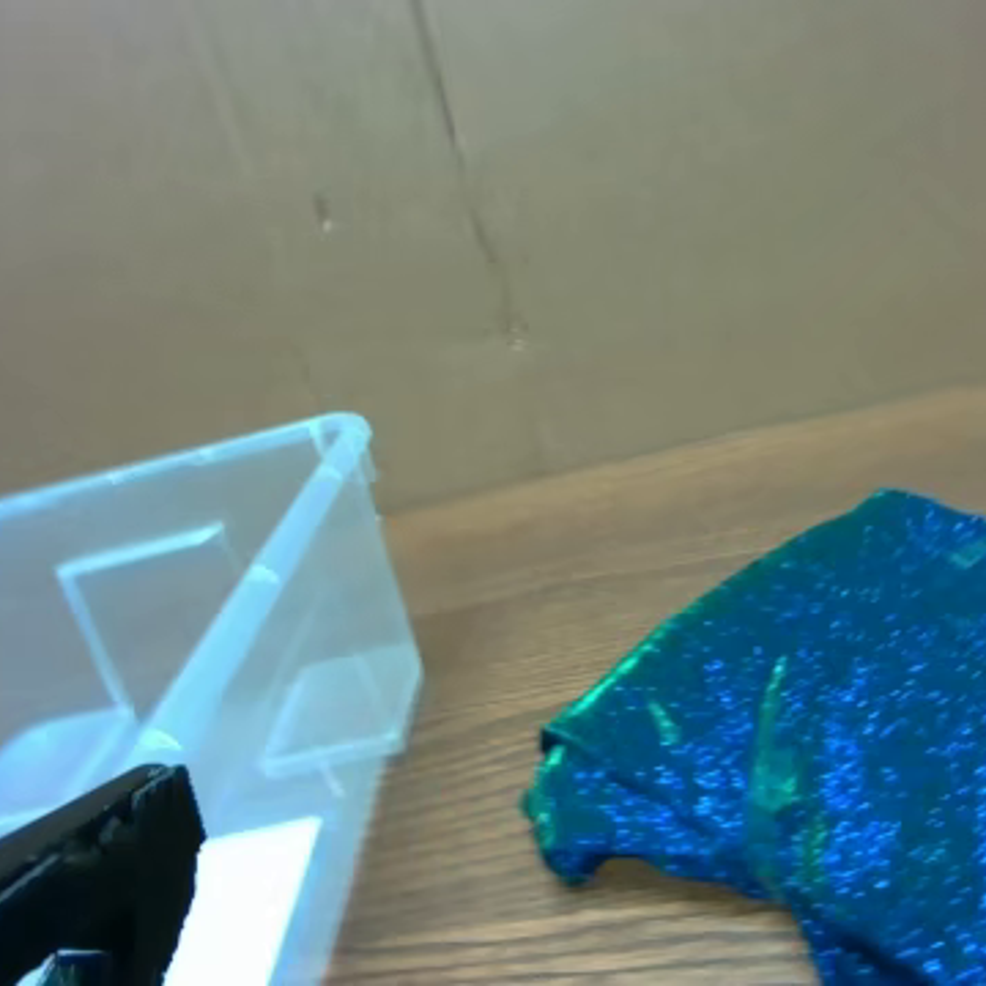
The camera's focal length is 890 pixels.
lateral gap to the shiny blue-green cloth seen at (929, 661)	right 12.1 cm
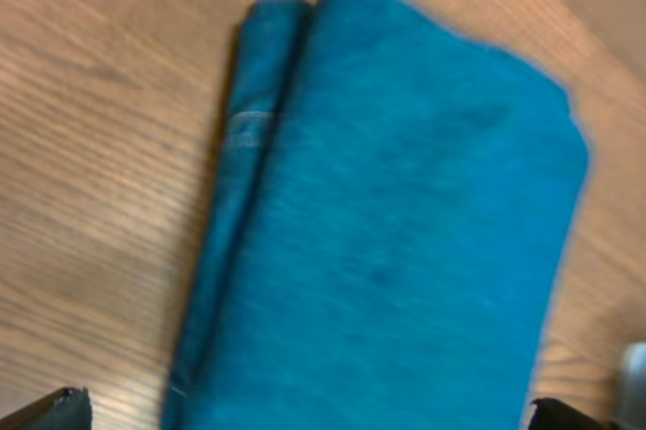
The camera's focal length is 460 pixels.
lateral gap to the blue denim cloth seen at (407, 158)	right 5.2 cm
